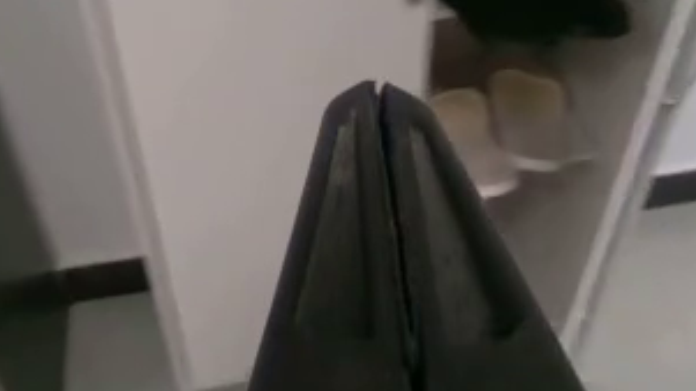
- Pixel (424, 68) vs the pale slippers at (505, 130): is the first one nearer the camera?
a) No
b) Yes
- b
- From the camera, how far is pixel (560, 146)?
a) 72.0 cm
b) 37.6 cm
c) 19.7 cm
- a
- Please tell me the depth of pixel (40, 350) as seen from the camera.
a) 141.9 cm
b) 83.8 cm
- b
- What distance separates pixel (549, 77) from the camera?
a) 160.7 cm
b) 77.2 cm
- b
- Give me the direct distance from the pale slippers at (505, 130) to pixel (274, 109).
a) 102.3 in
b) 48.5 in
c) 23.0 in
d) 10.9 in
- d
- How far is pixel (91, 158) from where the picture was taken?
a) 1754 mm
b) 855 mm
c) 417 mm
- b
